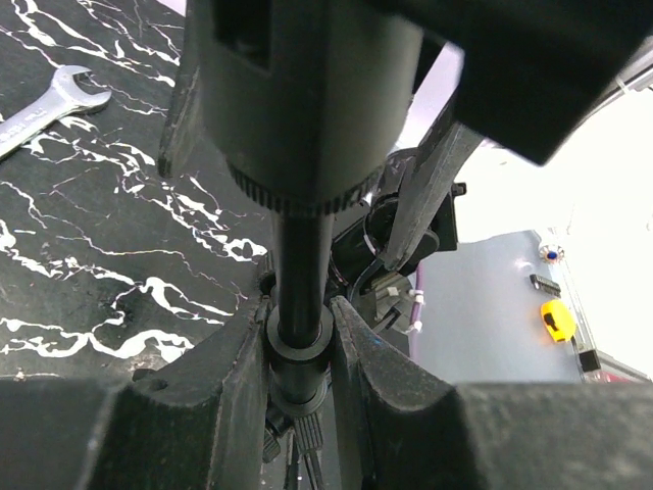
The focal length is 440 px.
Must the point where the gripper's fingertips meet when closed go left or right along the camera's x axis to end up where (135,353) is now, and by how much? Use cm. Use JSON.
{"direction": "left", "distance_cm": 11.8}

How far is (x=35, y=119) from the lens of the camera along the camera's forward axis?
313 millimetres

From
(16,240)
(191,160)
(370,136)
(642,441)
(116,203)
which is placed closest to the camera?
(642,441)

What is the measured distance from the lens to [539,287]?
28.28 inches

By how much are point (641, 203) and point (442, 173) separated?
0.23 m

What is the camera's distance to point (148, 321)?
302mm

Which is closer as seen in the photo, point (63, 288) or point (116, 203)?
point (63, 288)

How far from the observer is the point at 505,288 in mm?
652

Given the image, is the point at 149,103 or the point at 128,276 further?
the point at 149,103

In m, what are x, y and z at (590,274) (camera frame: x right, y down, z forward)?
(0.511, 0.056, 0.873)

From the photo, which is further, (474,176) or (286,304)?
(474,176)

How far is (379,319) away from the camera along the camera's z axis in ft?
1.47

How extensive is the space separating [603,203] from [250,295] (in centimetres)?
27.3

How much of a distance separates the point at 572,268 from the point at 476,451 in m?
0.91

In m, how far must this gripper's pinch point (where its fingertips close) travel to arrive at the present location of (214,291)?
0.21

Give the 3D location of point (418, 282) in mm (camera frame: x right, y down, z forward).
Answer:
(106, 43, 515)

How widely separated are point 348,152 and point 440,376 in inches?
17.79

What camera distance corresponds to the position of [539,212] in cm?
33.3

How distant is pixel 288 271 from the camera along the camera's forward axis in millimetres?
89

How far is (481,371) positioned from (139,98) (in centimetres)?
46.6

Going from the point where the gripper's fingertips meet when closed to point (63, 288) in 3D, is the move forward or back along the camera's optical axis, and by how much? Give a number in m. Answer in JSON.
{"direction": "forward", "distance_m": 0.128}

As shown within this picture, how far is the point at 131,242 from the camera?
322 mm

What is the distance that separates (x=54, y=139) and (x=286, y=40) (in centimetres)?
34.2

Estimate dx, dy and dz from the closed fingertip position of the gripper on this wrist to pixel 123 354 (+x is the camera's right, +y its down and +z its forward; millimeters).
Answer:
(-124, 53, 133)

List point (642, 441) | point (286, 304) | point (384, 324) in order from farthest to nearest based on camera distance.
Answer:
point (384, 324)
point (286, 304)
point (642, 441)

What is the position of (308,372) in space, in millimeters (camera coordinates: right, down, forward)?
(-5, 35, 120)

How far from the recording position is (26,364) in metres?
0.24
